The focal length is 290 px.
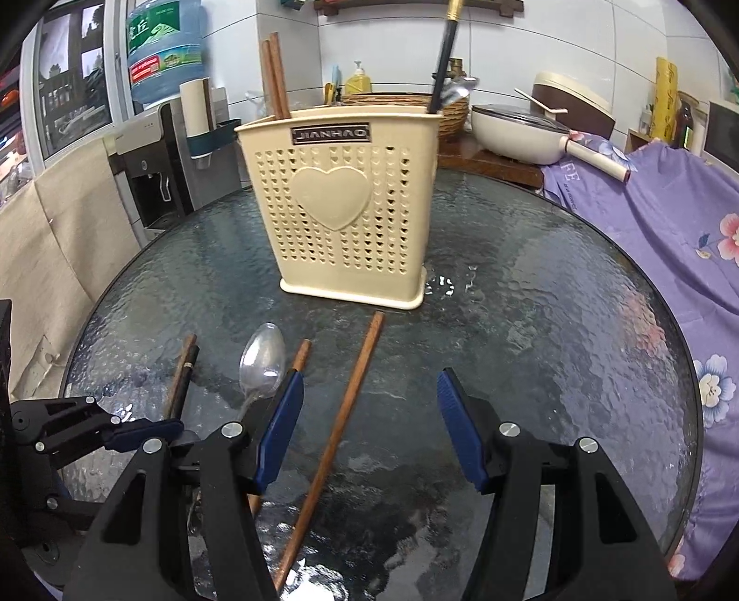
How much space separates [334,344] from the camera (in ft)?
0.726

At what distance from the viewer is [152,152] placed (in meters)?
0.578

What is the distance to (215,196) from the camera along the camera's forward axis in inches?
32.37

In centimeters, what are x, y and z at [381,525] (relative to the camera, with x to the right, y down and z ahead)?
(0.7, 12.4, 12.3)

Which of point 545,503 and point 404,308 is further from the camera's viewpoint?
point 404,308

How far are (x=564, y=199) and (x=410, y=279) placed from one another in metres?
0.595

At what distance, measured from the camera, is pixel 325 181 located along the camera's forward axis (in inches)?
7.07

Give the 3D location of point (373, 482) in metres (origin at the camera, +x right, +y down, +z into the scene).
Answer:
(0.002, 0.105, 0.143)

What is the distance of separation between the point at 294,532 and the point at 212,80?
1.136 m

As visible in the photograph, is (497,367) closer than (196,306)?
Yes

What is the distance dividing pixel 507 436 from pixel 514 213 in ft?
1.341

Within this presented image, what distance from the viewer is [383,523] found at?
4.87 inches

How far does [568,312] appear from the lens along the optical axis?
233 millimetres

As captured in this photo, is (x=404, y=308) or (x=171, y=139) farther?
(x=171, y=139)

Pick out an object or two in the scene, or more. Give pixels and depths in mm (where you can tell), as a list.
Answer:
- water dispenser (153, 152)
- silver spoon (261, 362): 185 mm
- cream perforated utensil holder (355, 203): 187 mm
- white pan (518, 133): 532 mm
- purple flowered cloth (672, 221)

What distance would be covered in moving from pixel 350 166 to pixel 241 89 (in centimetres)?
86.9

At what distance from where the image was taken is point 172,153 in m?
0.591

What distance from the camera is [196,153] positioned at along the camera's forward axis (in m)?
0.627
